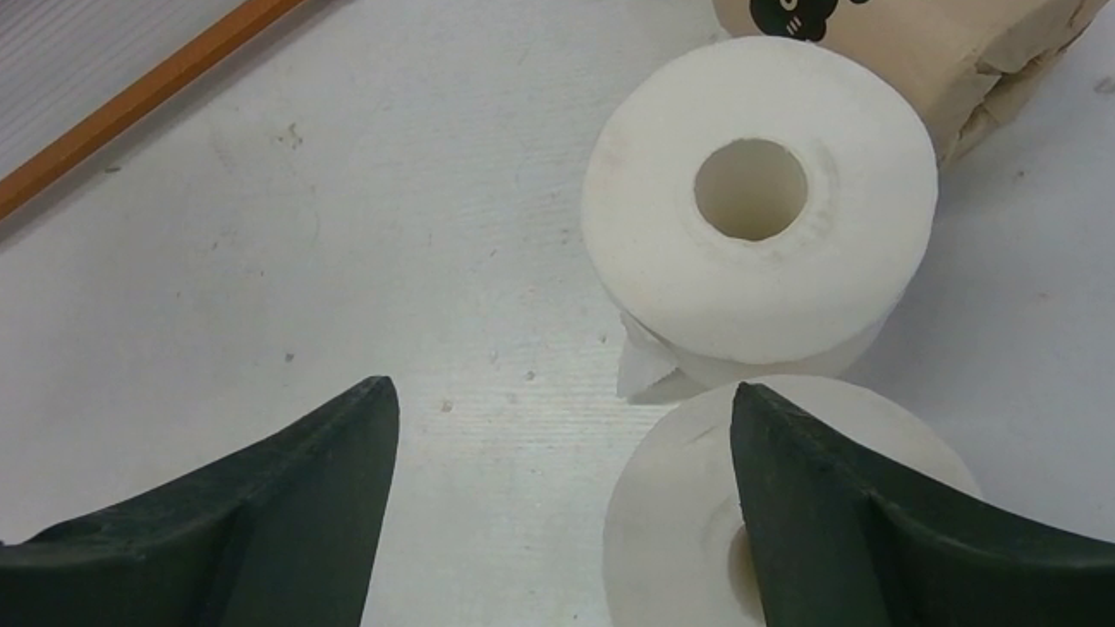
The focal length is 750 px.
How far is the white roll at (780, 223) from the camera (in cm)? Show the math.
True size ≈ 10.8 cm
Opposite edges: (596, 149), (912, 276)
Apparent size = √((912 − 596)² + (276 − 149)²) = 341 px
Distance from the camera = focal length × true size / apparent size = 750 × 10.8 / 341 = 23.8 cm
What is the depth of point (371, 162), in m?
0.401
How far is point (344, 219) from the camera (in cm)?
39.6
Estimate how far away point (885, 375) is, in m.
0.307
